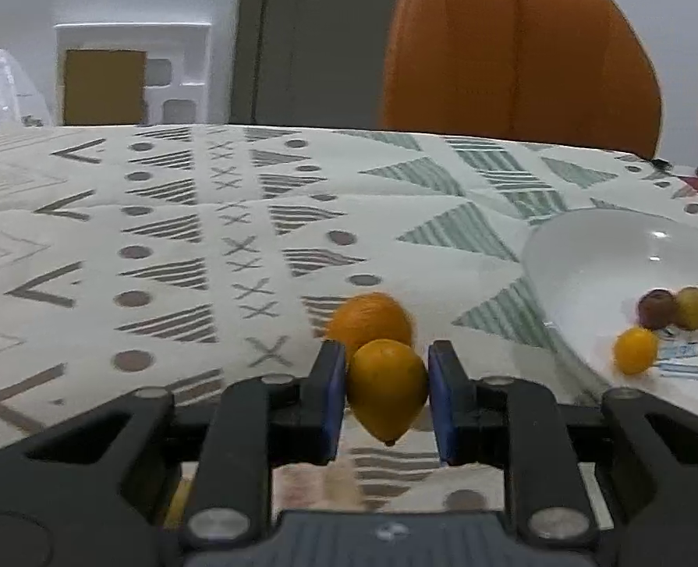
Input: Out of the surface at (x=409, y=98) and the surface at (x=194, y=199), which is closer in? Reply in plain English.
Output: The nearer to the camera, of the surface at (x=409, y=98) and the surface at (x=194, y=199), is the surface at (x=194, y=199).
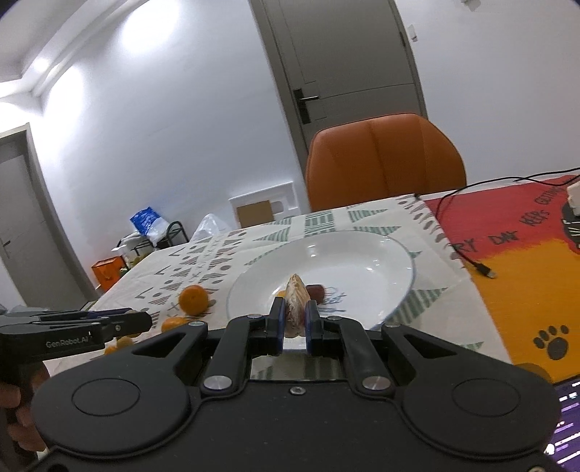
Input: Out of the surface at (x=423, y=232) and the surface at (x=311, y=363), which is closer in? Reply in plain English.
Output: The nearer to the camera, of the surface at (x=423, y=232) and the surface at (x=311, y=363), is the surface at (x=311, y=363).
